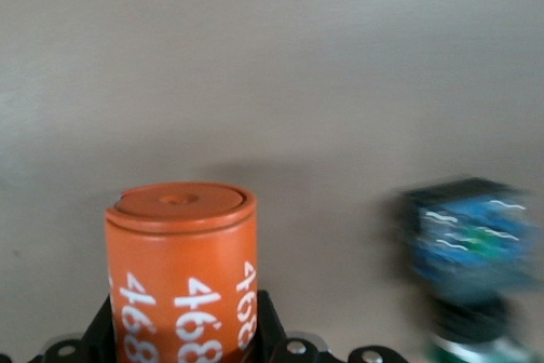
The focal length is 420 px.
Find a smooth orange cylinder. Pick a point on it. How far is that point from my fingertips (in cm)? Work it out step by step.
Where the fingertips would meet: at (190, 312), depth: about 16.4 cm
Smooth orange cylinder: at (181, 240), depth: about 10.7 cm
Ahead = object depth - fingertip depth = 10.7 - 16.4 = -5.7 cm
Right of the fingertips: about 0.1 cm
Down from the fingertips: about -4.0 cm
Distance = sqrt(ahead^2 + right^2 + down^2) = sqrt((-5.7)^2 + 0.1^2 + (-4.0)^2) = 7.0 cm
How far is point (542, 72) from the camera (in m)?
0.170
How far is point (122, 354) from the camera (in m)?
0.120
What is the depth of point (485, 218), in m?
0.156
